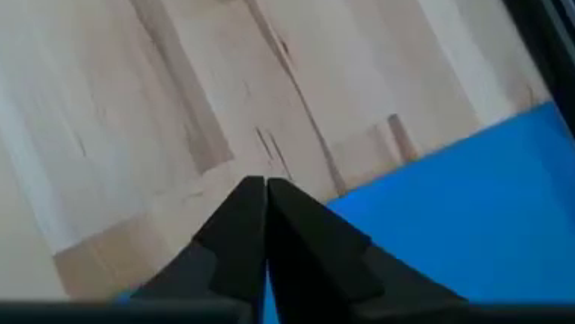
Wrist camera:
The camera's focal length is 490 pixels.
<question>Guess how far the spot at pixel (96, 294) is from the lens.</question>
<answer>The camera is 195 mm from the spot at pixel (96, 294).</answer>
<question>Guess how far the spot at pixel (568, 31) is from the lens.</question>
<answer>The camera is 284 mm from the spot at pixel (568, 31).</answer>
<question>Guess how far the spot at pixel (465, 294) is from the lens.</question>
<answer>The camera is 258 mm from the spot at pixel (465, 294).</answer>
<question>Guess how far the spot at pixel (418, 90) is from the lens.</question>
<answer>The camera is 262 mm from the spot at pixel (418, 90).</answer>
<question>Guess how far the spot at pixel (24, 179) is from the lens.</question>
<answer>The camera is 189 mm from the spot at pixel (24, 179).</answer>
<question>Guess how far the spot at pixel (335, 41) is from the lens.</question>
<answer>The camera is 248 mm from the spot at pixel (335, 41).</answer>
